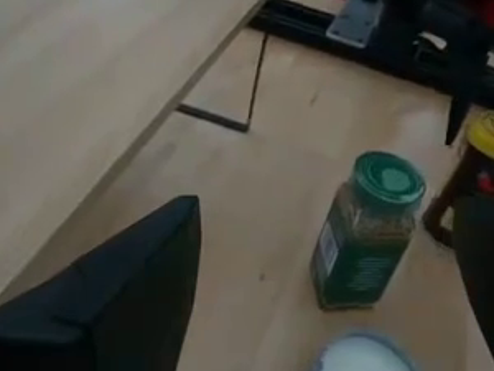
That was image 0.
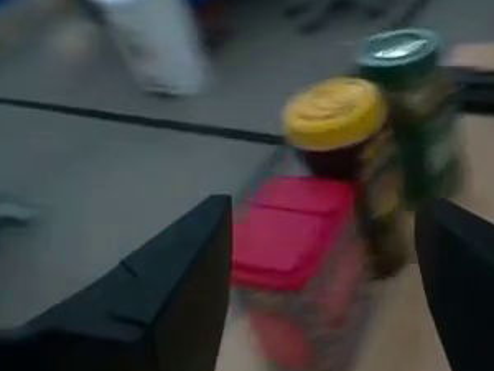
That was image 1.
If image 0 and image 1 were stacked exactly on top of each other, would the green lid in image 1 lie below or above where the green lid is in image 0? Above.
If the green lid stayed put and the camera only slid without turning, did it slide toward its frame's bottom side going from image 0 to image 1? Yes.
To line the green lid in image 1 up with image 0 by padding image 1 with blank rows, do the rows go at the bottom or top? Top.
